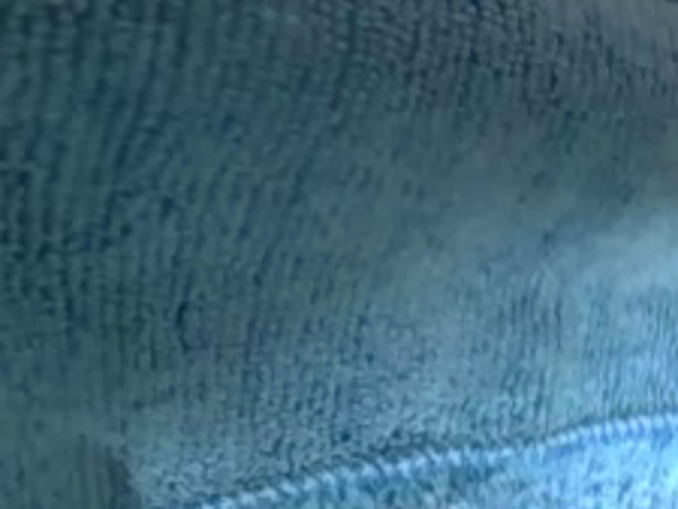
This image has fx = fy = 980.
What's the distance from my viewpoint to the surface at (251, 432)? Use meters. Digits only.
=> 0.113
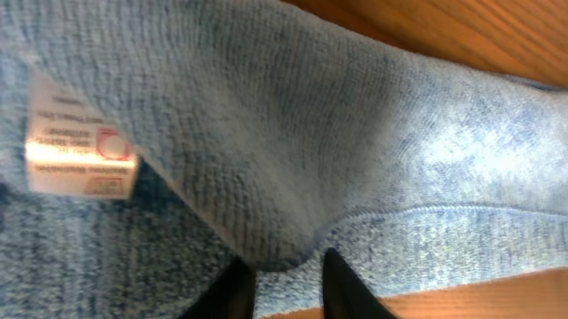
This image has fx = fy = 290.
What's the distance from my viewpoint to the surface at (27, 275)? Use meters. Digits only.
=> 0.072
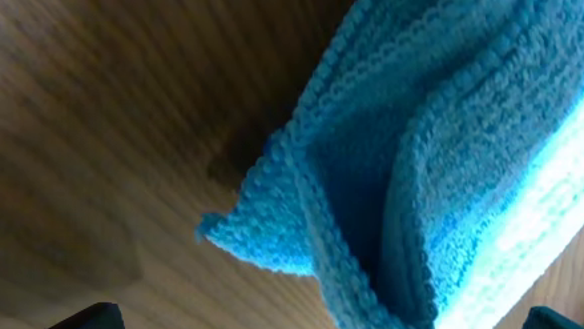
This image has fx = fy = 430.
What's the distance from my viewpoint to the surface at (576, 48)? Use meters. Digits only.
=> 0.092
